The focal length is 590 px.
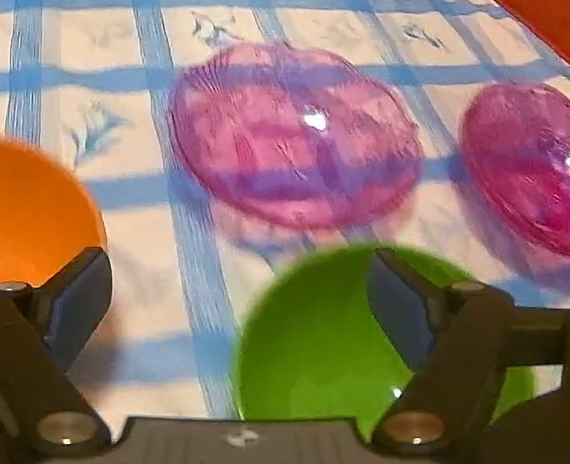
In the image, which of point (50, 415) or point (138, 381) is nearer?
point (50, 415)

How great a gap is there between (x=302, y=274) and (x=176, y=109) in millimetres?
186

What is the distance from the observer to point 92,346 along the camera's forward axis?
0.316 meters

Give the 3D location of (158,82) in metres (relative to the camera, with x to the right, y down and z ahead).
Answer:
(-0.100, -0.117, 0.449)

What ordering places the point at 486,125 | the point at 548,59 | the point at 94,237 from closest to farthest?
the point at 94,237 < the point at 486,125 < the point at 548,59

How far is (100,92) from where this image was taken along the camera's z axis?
1.404ft

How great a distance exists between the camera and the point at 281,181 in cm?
41.8

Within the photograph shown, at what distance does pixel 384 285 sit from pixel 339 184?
29.9cm

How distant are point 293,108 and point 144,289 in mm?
198

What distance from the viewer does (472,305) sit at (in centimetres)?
10.0

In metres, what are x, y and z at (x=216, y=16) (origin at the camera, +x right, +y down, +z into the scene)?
(-0.063, -0.198, 0.518)

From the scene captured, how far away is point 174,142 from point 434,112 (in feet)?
0.760

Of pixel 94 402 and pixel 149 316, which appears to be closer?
pixel 94 402

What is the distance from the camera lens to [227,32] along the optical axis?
1.657 ft

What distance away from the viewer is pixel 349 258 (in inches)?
11.80

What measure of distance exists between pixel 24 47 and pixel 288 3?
0.261 meters

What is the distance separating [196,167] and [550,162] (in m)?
0.302

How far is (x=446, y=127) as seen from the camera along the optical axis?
19.29 inches

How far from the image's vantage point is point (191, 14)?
51.0 centimetres

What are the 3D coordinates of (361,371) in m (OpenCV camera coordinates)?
(0.043, 0.079, 0.326)

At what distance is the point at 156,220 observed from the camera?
14.73 inches

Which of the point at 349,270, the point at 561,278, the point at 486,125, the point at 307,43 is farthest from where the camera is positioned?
the point at 307,43
